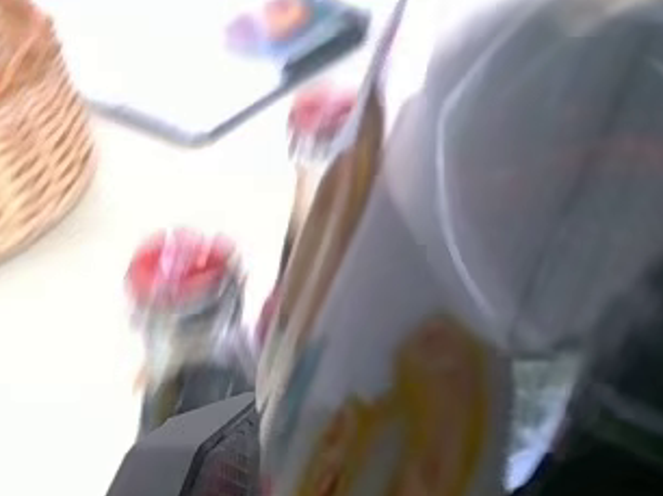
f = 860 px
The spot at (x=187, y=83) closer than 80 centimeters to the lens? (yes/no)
Yes
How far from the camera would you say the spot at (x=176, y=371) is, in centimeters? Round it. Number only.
22
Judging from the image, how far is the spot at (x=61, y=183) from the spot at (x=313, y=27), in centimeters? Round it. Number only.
27
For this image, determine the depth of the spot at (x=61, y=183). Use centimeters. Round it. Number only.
50
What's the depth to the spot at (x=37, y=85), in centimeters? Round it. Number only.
47
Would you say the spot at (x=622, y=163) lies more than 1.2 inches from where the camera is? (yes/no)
Yes
